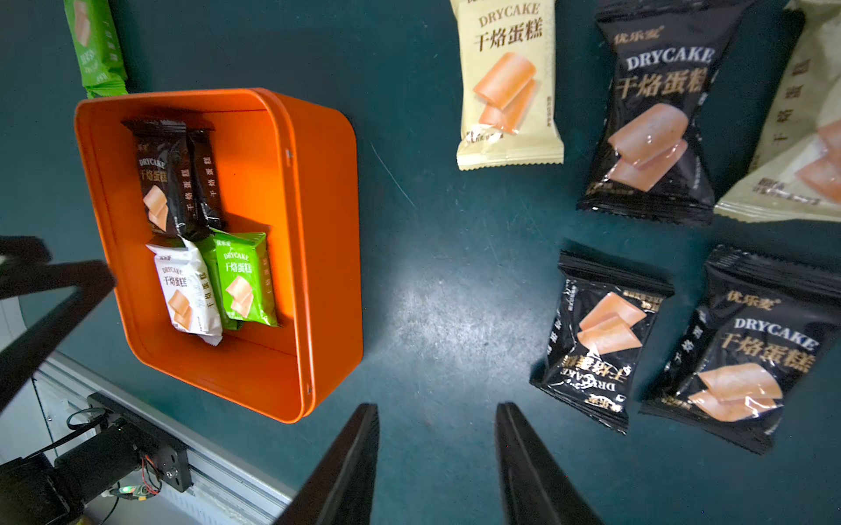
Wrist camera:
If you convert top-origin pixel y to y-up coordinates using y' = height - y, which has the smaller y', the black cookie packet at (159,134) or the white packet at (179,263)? The white packet
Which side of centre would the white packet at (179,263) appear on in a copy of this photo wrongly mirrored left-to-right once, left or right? Right
